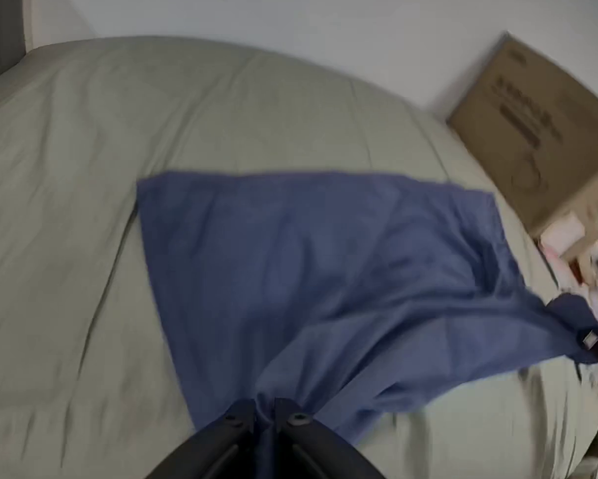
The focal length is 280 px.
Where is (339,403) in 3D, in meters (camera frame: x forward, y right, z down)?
(0.147, 0.027, 0.097)

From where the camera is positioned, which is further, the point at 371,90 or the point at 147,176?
the point at 371,90

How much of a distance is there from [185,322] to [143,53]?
24.06 inches

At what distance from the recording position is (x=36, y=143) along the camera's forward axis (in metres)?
0.226

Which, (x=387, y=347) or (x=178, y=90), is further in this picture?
(x=178, y=90)

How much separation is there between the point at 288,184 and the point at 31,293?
251 mm

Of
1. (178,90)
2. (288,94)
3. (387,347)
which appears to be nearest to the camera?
(387,347)

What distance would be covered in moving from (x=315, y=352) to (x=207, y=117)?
330 mm

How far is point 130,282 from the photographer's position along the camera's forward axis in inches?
7.02

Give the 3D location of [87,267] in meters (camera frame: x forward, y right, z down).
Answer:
(0.171, -0.159, 0.016)

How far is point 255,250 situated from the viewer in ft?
0.738

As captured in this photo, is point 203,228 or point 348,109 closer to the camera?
point 203,228

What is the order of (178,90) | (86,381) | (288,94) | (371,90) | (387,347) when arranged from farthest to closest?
1. (371,90)
2. (288,94)
3. (178,90)
4. (387,347)
5. (86,381)

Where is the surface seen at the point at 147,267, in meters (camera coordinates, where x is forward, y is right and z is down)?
(0.191, -0.115, 0.019)

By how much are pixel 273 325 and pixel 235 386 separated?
51 millimetres

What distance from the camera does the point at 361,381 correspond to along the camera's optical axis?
160 mm

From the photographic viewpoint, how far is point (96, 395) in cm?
12.4

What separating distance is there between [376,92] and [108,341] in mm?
888

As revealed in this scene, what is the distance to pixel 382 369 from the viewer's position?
17.0 centimetres

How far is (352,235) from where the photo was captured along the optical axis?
25.7cm

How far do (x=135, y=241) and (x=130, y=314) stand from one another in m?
0.064

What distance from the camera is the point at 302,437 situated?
6.7 cm

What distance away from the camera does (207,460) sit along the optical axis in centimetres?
5.4
